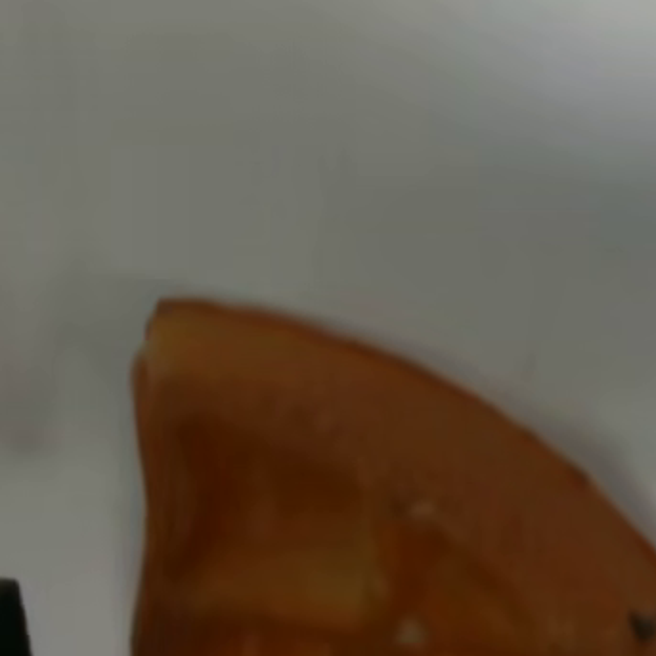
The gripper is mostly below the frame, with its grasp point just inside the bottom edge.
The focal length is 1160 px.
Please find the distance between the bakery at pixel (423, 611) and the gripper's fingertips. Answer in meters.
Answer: 0.010 meters
